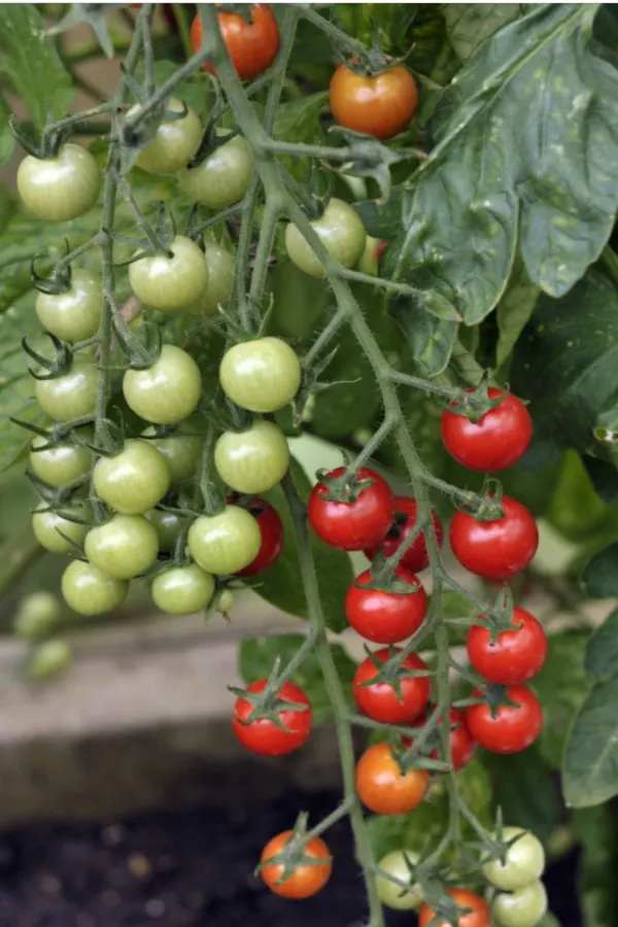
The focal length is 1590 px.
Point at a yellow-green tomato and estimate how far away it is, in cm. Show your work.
Location: (60, 183)
Edges: (20, 194), (100, 174)
Size in the image = √((100 − 20)² + (194 − 174)²) = 82 px
Actual size ≈ 2.5 cm
Distance = focal length × actual size / size in the image = 1590 × 2.5 / 82 = 48.5 cm
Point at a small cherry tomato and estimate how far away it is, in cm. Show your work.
Location: (373, 100)
Edges: (329, 97), (416, 103)
Size in the image = √((416 − 329)² + (103 − 97)²) = 87 px
Actual size ≈ 2.8 cm
Distance = focal length × actual size / size in the image = 1590 × 2.8 / 87 = 51.2 cm
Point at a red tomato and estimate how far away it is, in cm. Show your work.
Location: (495, 541)
Edges: (451, 547), (538, 534)
Size in the image = √((538 − 451)² + (547 − 534)²) = 88 px
Actual size ≈ 2.8 cm
Distance = focal length × actual size / size in the image = 1590 × 2.8 / 88 = 50.6 cm
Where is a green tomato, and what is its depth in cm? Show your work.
Location: (332, 237)
Edges: (290, 260), (361, 221)
Size in the image = √((361 − 290)² + (260 − 221)²) = 81 px
Actual size ≈ 2.5 cm
Distance = focal length × actual size / size in the image = 1590 × 2.5 / 81 = 49.1 cm
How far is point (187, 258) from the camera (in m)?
0.462
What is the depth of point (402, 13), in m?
0.546
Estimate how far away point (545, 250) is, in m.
0.506
